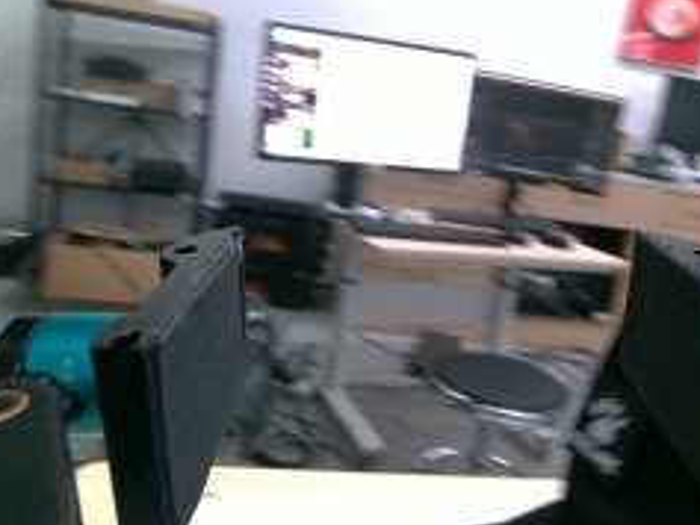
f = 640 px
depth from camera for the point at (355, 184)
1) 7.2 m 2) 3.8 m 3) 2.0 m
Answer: 3) 2.0 m
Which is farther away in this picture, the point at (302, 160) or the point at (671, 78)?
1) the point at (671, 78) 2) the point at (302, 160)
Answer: 1) the point at (671, 78)
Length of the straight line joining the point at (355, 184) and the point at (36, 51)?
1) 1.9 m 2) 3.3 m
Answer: 1) 1.9 m
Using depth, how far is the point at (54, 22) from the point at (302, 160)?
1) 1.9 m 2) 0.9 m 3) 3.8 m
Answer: 1) 1.9 m
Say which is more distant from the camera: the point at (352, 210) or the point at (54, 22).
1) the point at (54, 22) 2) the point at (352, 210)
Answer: 1) the point at (54, 22)
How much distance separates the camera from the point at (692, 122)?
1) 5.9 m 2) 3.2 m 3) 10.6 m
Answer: 2) 3.2 m
